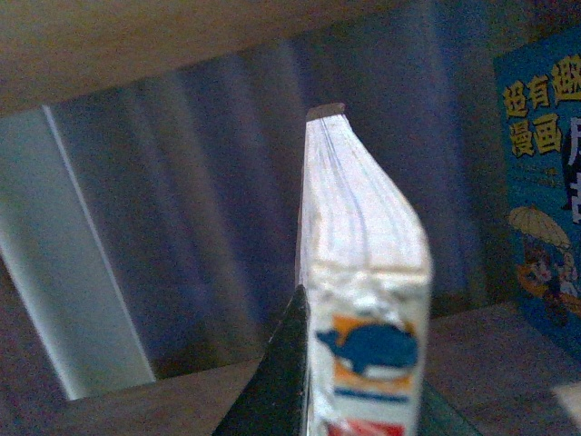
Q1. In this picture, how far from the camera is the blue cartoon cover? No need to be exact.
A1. It's 0.28 meters away.

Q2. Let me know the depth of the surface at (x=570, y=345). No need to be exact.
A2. Roughly 0.30 meters.

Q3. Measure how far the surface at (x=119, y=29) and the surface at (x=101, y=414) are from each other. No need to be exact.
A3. Approximately 0.42 meters.

